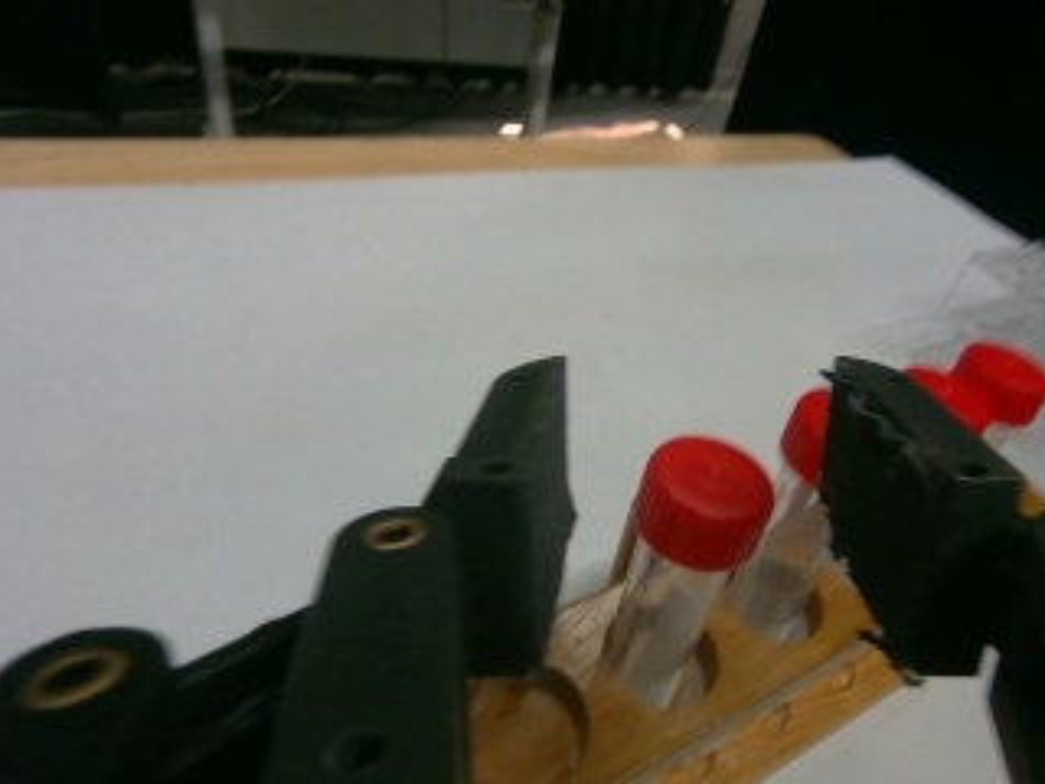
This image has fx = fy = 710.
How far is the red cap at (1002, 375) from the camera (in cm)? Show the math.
True size ≈ 2.0 cm
Opposite edges: (971, 344), (1036, 409)
Apparent size = √((1036 - 971)² + (409 - 344)²) = 92 px
Distance from the camera = focal length × true size / apparent size = 710 × 2.0 / 92 = 15.4 cm
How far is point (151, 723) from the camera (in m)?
0.051
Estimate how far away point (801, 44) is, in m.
1.491
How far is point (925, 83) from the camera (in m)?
1.283
